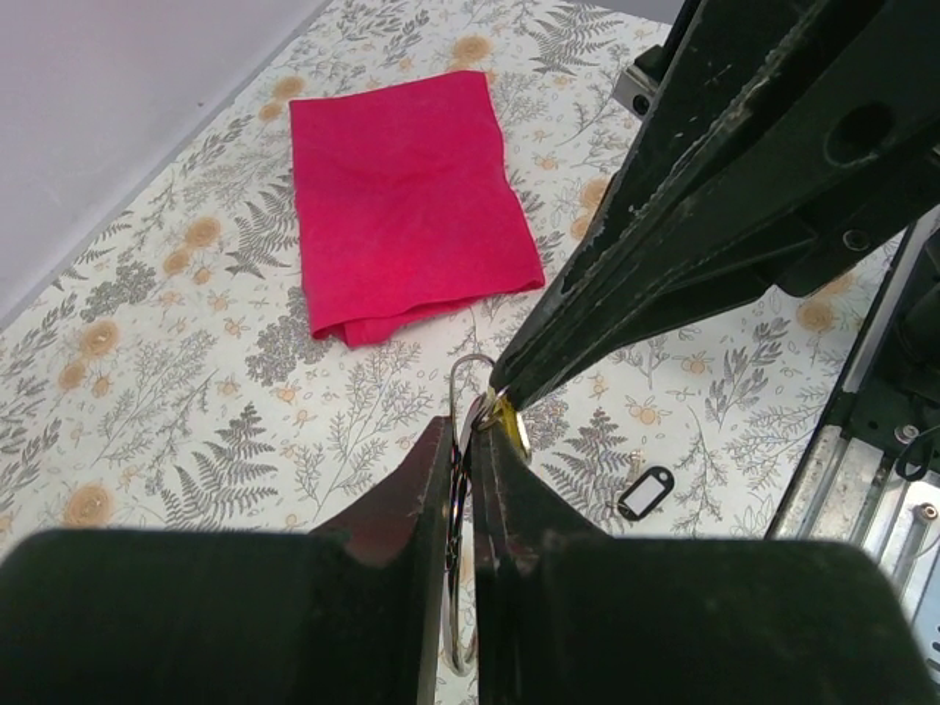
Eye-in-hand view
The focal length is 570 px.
**Question:** If the black-framed key tag seen at [654, 485] were shoved to the left across the picture, would it head toward the middle or the edge?
**Answer:** the middle

**Question:** Which way should the camera pan to push the black-framed key tag seen at [654, 485] out of the frame as quickly as possible: left or right?
**Answer:** left

